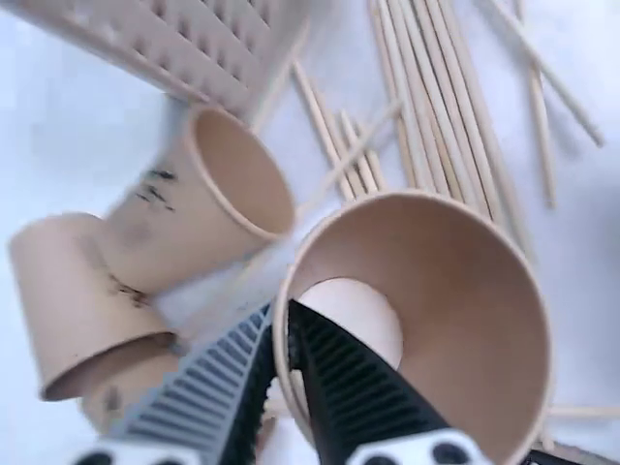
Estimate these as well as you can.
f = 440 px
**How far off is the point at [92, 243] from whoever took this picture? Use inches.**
9.1

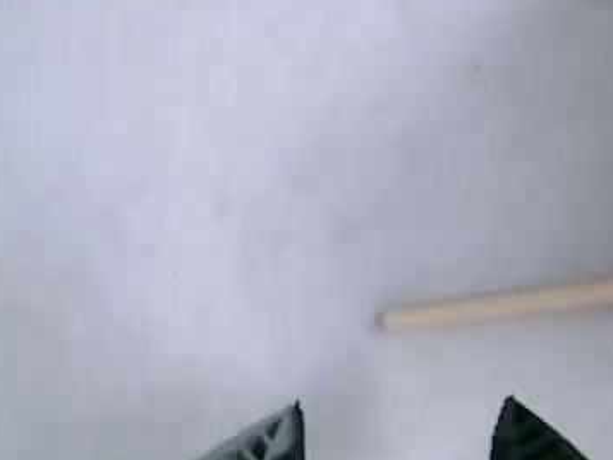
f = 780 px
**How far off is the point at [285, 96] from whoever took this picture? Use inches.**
7.6

